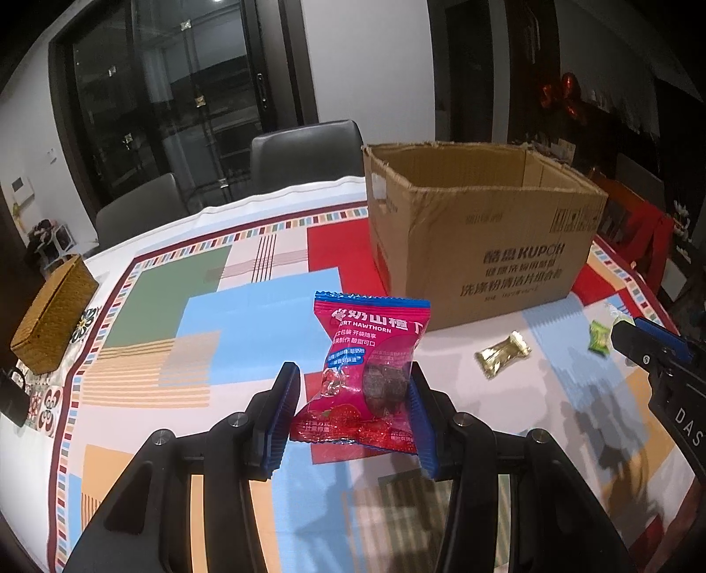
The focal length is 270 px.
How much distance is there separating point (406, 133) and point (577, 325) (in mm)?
1296

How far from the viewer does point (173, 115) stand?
973 mm

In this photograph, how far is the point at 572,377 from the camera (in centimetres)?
20.0

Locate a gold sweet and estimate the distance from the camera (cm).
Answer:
(503, 352), 22.8 cm

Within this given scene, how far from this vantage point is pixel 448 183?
297 mm

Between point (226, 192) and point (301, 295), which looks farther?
point (226, 192)

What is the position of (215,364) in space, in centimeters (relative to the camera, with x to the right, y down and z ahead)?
(-14.6, 7.0, 26.4)

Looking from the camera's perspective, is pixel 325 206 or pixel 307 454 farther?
pixel 325 206

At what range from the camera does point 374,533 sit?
14.3 cm

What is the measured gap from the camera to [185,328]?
30.8 centimetres

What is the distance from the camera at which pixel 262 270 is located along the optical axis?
37.5 cm

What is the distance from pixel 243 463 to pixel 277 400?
0.096 ft

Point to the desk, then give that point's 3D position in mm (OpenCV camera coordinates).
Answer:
(146, 282), at (-382, -33, 405)

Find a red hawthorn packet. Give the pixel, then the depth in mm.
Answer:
(369, 374), 103 mm

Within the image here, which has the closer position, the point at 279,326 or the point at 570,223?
the point at 570,223

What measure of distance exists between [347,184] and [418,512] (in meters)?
0.598

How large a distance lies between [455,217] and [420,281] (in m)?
0.060

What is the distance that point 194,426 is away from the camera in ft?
0.698

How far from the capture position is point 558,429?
17.0 cm

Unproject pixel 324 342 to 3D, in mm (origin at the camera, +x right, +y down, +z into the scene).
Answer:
(-25, 43, 273)
